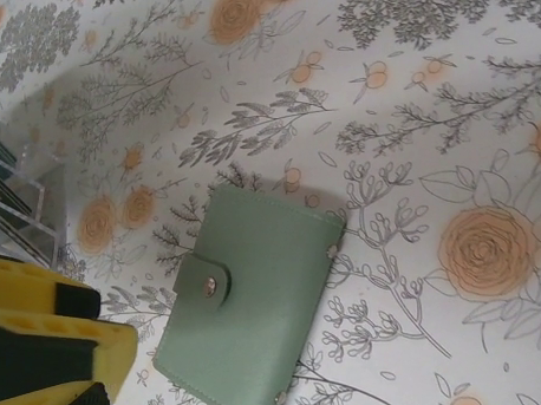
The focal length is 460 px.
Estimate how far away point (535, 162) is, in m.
0.192
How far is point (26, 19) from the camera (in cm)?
43.1
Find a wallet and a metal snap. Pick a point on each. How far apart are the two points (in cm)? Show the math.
Wallet: pixel (249, 283), depth ≈ 22.0 cm
Metal snap: pixel (210, 286), depth ≈ 22.6 cm
Offset across the image ≈ 2.0 cm
Depth offset = 22.6 − 22.0 = 0.6 cm
Distance = √(offset across the image² + depth offset²) = √(2.0² + 0.6²) = 2.1 cm
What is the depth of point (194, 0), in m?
0.319
